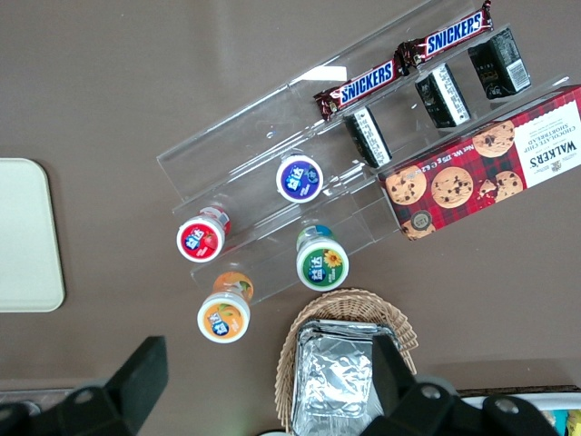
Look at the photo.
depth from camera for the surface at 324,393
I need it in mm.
576
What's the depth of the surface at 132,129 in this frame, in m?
0.552
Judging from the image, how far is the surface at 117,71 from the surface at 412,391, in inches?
23.2
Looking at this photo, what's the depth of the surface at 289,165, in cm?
38.4
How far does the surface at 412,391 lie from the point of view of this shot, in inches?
3.9
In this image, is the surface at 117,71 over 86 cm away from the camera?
no
